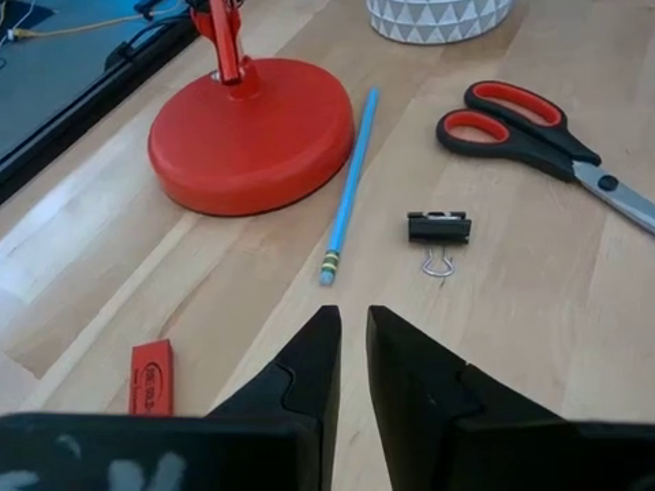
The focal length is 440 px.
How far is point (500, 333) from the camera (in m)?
0.211
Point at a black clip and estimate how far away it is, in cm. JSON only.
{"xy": [437, 228], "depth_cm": 24.2}
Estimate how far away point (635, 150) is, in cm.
26.9
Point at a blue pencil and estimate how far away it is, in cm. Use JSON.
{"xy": [351, 184], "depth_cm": 27.8}
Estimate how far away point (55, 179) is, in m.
0.330
